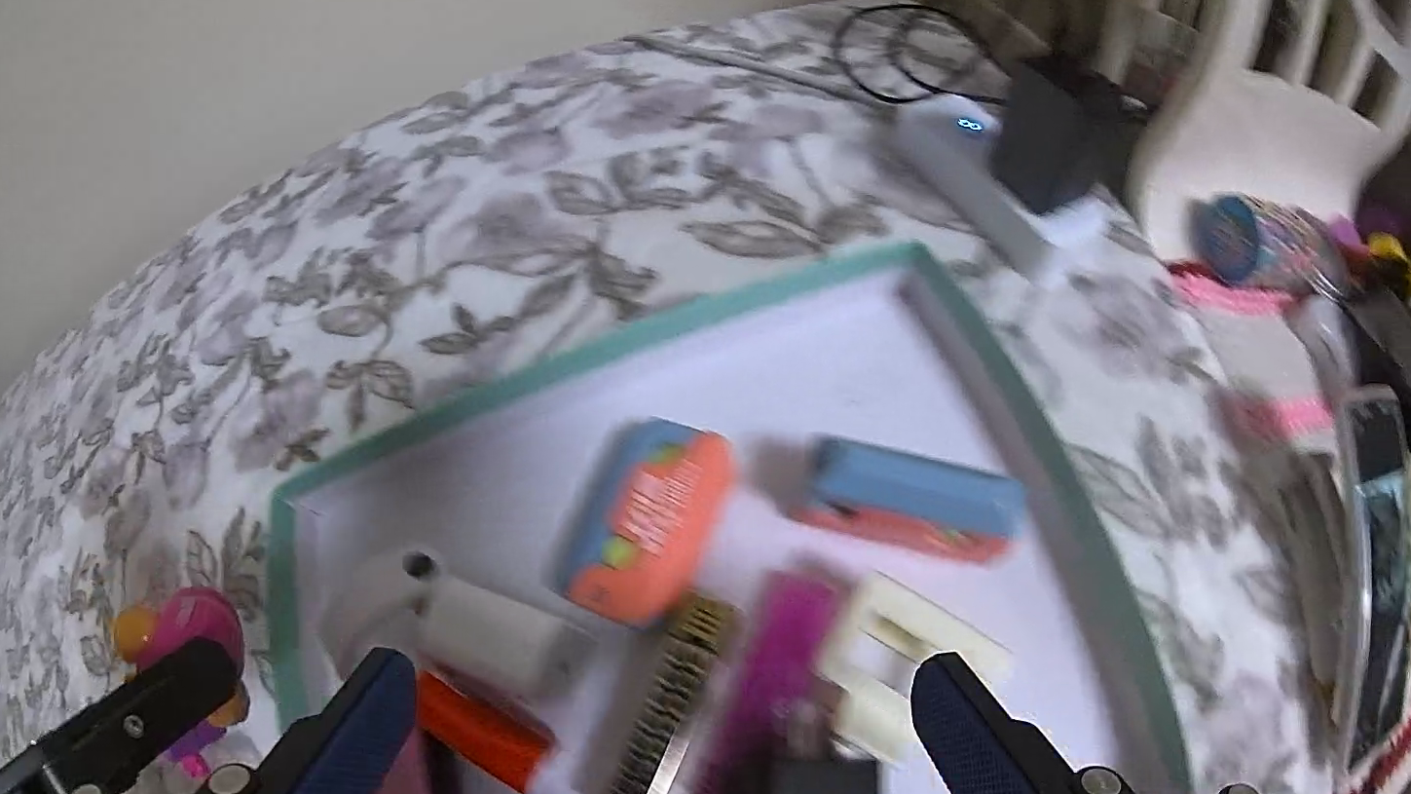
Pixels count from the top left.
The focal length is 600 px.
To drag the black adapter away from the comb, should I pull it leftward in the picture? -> No
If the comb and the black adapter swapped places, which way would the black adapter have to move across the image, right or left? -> Left
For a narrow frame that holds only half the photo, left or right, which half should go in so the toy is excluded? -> Right
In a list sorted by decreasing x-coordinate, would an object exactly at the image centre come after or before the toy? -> Before
